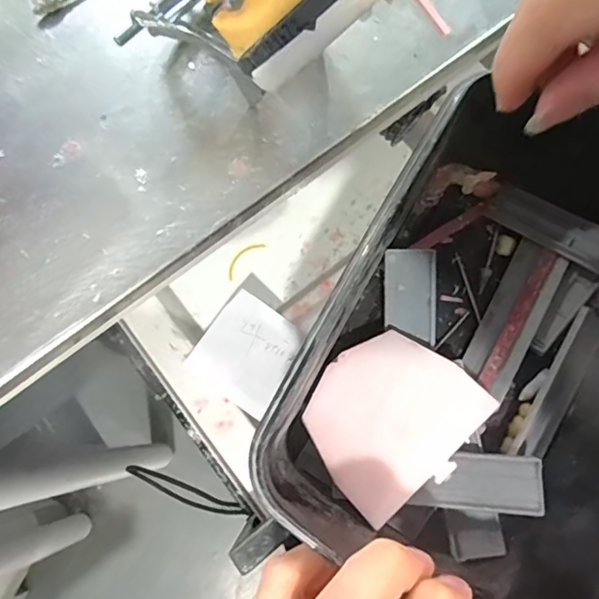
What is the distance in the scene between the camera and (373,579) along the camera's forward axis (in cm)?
14.5

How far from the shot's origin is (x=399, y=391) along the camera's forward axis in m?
0.206

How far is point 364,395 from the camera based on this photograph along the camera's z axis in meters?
0.208

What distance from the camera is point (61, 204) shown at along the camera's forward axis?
0.782ft

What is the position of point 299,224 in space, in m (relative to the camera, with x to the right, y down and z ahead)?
(0.000, -0.064, 0.424)

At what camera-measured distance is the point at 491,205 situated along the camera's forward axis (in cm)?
23.4

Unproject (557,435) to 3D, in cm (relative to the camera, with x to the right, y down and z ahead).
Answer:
(11.3, 6.0, 21.8)

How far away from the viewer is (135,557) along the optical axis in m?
1.015

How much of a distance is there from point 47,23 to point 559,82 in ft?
0.837

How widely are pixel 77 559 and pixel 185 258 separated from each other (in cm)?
98.5

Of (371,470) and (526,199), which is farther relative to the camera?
(526,199)

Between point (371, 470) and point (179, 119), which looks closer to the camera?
point (371, 470)

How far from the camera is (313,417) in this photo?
0.210 m

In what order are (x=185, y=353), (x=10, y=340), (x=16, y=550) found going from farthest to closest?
1. (x=16, y=550)
2. (x=185, y=353)
3. (x=10, y=340)

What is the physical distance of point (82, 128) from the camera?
24.6cm

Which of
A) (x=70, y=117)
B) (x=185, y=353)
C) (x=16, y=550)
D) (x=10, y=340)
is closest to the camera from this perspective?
(x=10, y=340)

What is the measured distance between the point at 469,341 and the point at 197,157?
15.9 centimetres

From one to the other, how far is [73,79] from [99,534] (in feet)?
3.210

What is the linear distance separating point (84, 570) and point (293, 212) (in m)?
0.929

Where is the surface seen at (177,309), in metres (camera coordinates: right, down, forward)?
(-0.099, 0.008, 0.405)

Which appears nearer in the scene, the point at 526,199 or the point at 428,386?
the point at 428,386

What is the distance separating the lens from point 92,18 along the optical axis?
26.5 cm

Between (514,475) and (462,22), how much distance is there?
23.4 cm
